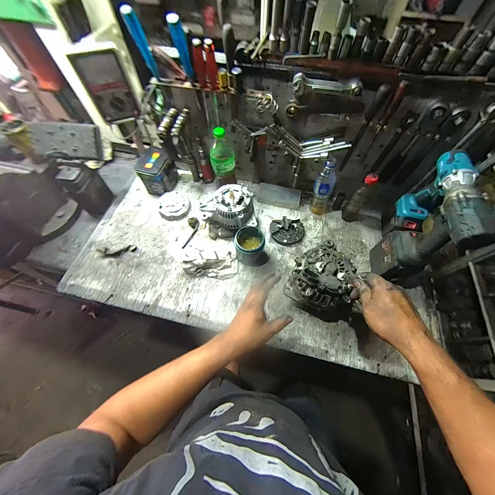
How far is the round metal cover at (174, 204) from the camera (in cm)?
79.2
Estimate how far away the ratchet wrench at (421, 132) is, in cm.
59.2
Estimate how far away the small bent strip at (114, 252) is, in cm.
71.0
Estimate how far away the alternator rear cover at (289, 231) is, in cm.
74.4
